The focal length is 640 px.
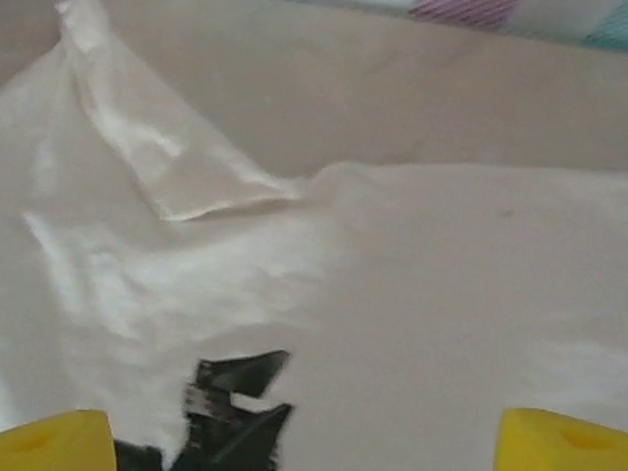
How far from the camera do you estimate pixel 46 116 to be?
0.395 meters

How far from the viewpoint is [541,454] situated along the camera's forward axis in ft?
0.262

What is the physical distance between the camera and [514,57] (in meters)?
0.525

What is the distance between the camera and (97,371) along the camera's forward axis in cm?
35.3

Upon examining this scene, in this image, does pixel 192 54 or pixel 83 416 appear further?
pixel 192 54

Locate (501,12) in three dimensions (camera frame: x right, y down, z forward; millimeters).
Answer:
(158, -189, 528)

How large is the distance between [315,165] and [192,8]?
14.9 cm

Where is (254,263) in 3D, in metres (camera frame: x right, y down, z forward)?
(-0.038, 0.017, 0.400)

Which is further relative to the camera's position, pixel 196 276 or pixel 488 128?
pixel 488 128

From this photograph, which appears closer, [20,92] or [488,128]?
[20,92]

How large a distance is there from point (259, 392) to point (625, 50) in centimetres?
47.0

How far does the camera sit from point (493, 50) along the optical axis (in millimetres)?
521

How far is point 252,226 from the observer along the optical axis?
409 mm

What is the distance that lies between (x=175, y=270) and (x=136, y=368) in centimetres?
6.2

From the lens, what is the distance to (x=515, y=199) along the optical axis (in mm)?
475

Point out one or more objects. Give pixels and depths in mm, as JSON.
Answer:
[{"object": "shirt", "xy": [486, 297], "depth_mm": 438}]

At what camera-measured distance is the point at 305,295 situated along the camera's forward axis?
15.84 inches
